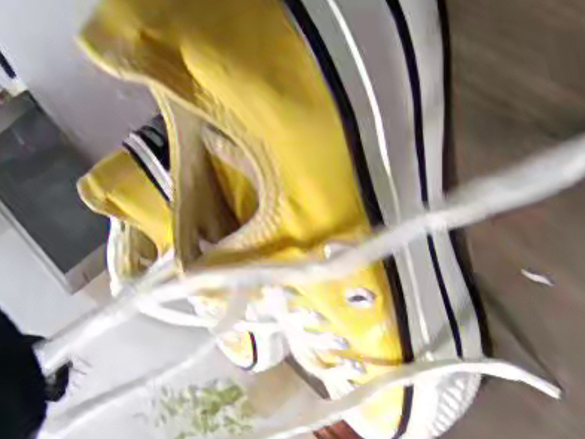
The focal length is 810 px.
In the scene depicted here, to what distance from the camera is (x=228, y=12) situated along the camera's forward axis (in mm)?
179

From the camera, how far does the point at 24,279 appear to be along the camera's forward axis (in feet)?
2.968

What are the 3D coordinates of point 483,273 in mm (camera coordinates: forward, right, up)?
(263, 62, -18)

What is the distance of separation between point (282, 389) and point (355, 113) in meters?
0.570

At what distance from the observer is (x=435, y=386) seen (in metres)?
0.270

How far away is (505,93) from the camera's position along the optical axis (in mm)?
187

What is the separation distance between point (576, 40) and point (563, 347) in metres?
0.120

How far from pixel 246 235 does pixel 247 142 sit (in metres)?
0.033

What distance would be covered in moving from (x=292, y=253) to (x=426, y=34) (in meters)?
0.063

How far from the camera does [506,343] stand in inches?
11.21

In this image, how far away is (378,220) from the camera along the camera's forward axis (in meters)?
0.208

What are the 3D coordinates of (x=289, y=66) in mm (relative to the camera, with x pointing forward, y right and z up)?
(182, 0, 31)

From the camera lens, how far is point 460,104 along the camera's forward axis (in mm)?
209

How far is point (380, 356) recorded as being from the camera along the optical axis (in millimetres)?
263

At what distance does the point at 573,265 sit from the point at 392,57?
7.3cm

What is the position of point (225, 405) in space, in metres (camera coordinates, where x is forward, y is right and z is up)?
(0.738, -0.062, -0.173)

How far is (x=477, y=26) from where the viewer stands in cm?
18.1
